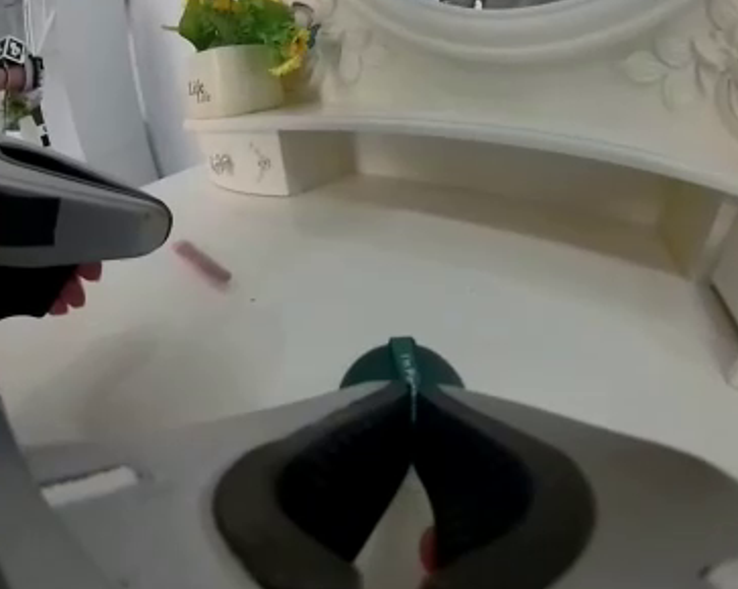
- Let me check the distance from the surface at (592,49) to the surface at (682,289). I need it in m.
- ~0.203 m
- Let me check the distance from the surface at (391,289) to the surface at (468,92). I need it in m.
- ~0.214 m
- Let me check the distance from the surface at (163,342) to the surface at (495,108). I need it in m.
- ~0.323 m
